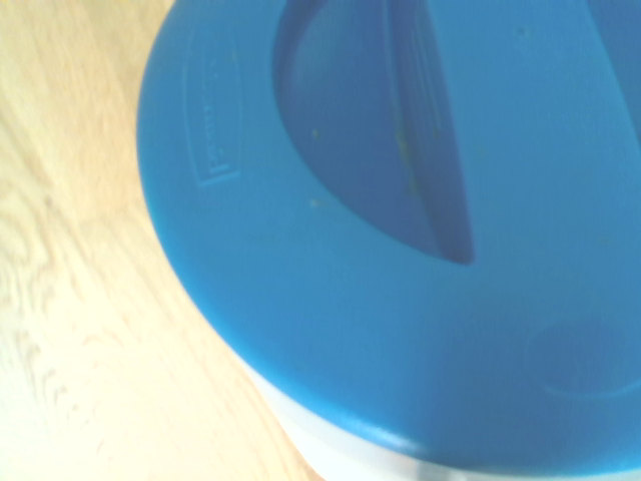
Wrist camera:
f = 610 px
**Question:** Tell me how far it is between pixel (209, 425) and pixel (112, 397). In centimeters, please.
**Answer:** Roughly 6.5 centimeters in a straight line.

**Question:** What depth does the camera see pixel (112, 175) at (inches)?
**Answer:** Roughly 13.0 inches.

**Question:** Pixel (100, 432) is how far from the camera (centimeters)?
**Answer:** Roughly 39.4 centimeters.

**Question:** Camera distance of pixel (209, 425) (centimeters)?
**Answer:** Roughly 40.6 centimeters from the viewpoint.

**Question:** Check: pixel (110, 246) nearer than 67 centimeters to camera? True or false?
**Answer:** True

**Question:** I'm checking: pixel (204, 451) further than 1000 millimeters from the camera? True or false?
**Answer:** False

